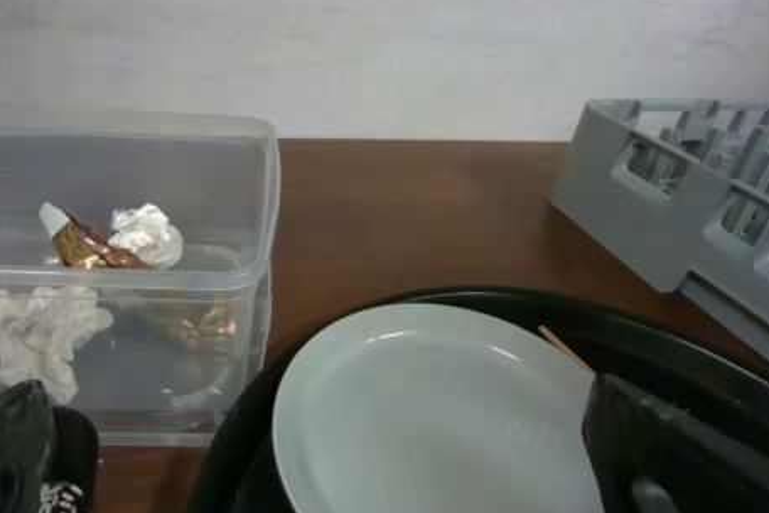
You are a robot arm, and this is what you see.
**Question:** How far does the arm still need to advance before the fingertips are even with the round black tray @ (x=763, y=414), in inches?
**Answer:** 6.5 in more.

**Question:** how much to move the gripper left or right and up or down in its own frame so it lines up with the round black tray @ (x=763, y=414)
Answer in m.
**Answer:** It's 0.259 m to the right and 0.174 m down in the gripper's frame.

